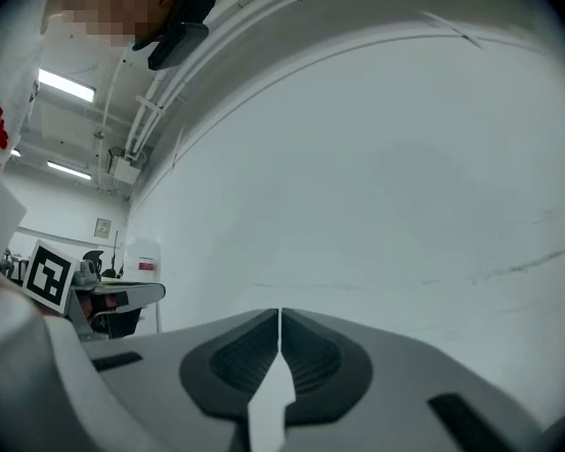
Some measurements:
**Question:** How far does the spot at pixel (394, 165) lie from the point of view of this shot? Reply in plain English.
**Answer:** From the lens, the spot at pixel (394, 165) is about 32.8 centimeters away.

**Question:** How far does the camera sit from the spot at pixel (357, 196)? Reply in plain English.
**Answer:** The camera is separated from the spot at pixel (357, 196) by 36.4 centimeters.

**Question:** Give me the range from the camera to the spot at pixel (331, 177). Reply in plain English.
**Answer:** The spot at pixel (331, 177) has a depth from the camera of 41.5 centimeters.

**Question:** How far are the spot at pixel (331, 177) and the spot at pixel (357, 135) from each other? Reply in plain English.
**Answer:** The spot at pixel (331, 177) and the spot at pixel (357, 135) sit about 15.8 centimeters from each other.

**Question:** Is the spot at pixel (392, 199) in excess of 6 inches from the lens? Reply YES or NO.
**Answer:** YES

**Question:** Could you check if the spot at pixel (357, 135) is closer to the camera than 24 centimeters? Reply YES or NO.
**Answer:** NO

